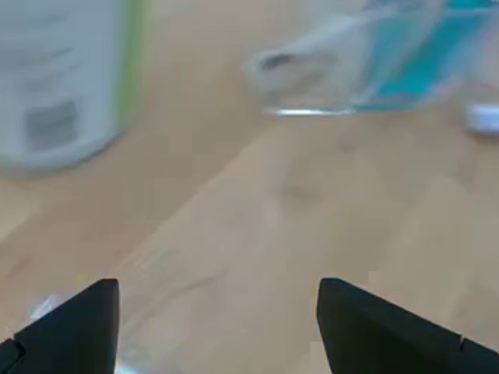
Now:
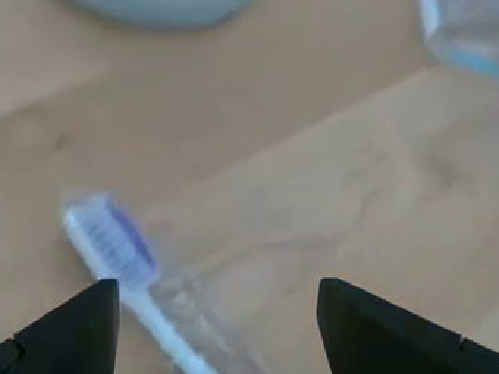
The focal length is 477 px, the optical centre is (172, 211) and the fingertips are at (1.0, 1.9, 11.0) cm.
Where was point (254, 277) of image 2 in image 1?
[172, 317]
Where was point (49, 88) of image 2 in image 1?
[2, 233]
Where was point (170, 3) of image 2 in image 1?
[64, 152]
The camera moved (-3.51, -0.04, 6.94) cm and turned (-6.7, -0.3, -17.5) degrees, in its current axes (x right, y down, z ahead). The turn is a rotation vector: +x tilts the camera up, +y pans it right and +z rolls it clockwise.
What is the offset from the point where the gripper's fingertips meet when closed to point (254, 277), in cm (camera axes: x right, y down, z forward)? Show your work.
In image 1: (172, 317)
Lens distortion: small
Without the rotation = (172, 317) rotated by (6.7, 0.3, 17.5) degrees = (152, 256)
Disparity in x = 152 - 254 = -102 px
Pixels from centre = 152 - 172 = -20 px
Depth = (focal length * move right - pixels from centre * move ahead) / disparity = (477 * (-3.51) - (-20) * 6.94) / (-102) = (-1674.27 - (-138.8)) / (-102) = -1535.47 / (-102) = 15.1 cm
Right of the camera = (x - centre x) * depth / focal length = (254 - 172) * 15.1 / 477 = 2.6 cm
Down from the camera = (y - centre y) * depth / focal length = (277 - 211) * 15.1 / 477 = 2.1 cm
Offset = (right, down, depth) - fingertips = (2.6, 2.1, 15.1) - (1.0, 1.9, 11.0) = (1.6, 0.2, 4.1) cm
Between the fingers? no
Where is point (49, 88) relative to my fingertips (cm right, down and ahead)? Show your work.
In image 1: (2, 233)
Lens distortion: small
Without the rotation = (2, 233) rotated by (6.7, 0.3, 17.5) degrees = (13, 126)
Disparity in y = 126 - 88 = 38 px
Pixels from centre = 126 - 211 = -85 px
Depth = (focal length * move down - pixels from centre * move ahead) / disparity = (477 * (-0.04) - (-85) * 6.94) / 38 = (-19.08 - (-589.9)) / 38 = 570.82 / 38 = 15.0 cm
Right of the camera = (x - centre x) * depth / focal length = (49 - 172) * 15.0 / 477 = -3.9 cm
Down from the camera = (y - centre y) * depth / focal length = (88 - 211) * 15.0 / 477 = -3.9 cm
Offset = (right, down, depth) - fingertips = (-3.9, -3.9, 15.0) - (1.0, 1.9, 11.0) = (-4.9, -5.8, 4.0) cm
Between the fingers? no
